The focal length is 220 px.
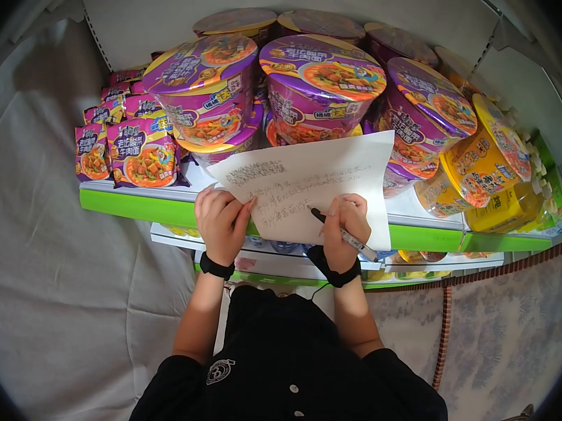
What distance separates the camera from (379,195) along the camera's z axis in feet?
1.04

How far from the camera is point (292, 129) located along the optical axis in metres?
0.22

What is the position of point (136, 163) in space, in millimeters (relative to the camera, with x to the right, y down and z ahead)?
(-245, -80, 300)

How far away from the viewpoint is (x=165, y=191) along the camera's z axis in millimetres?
335

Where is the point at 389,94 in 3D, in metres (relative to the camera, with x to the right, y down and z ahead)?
(0.125, -0.132, 0.198)

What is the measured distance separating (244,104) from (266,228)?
19.6 centimetres

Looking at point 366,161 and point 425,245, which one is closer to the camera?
point 366,161

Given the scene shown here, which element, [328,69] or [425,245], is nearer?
[328,69]

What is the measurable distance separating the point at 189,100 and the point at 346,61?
0.552ft

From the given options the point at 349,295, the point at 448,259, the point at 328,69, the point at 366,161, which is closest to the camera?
the point at 328,69

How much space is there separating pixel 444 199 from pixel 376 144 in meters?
0.20

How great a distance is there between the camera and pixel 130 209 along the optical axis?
495mm

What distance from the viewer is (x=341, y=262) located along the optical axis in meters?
0.30

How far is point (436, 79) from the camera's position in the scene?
0.625 ft

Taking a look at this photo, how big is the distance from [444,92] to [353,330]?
405mm

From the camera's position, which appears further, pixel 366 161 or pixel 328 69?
pixel 366 161

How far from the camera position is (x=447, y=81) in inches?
7.53

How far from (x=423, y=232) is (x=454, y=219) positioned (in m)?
0.10

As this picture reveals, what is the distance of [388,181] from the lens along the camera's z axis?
0.29 metres

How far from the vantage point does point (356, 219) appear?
26.0 centimetres

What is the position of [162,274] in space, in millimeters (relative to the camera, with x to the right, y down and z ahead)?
(-531, 288, 830)

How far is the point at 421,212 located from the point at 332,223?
21.5 cm

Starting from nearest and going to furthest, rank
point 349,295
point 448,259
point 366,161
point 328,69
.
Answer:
point 328,69 → point 366,161 → point 349,295 → point 448,259
